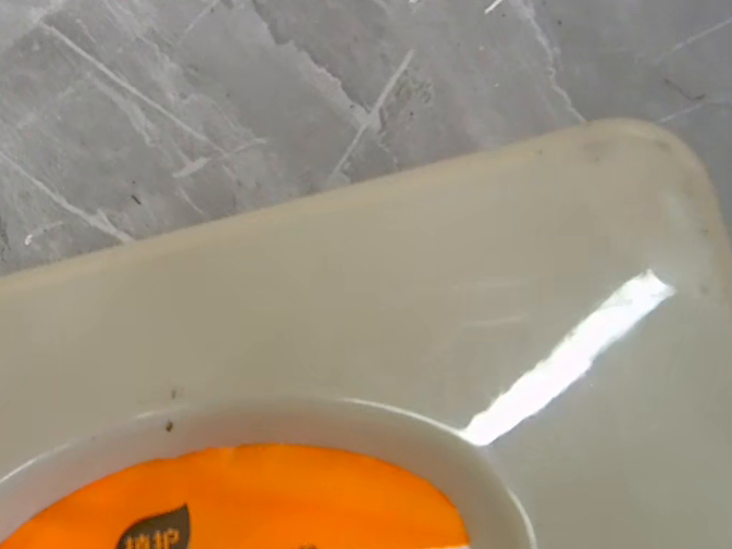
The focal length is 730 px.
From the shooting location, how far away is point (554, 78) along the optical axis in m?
0.238

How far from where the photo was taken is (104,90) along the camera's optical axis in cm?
21.7

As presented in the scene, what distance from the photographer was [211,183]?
0.217 metres

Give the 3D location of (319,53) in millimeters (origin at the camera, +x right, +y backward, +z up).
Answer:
(-16, -229, 61)

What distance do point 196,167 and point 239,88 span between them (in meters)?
0.026

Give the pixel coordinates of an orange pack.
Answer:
[280,499]

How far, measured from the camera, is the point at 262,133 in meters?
0.222

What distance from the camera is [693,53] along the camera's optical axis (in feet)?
0.803

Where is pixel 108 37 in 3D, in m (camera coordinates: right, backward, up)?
(-0.080, -0.220, 0.069)

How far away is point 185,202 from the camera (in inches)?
8.47

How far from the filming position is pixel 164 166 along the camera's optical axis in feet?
0.709

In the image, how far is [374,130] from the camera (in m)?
0.227
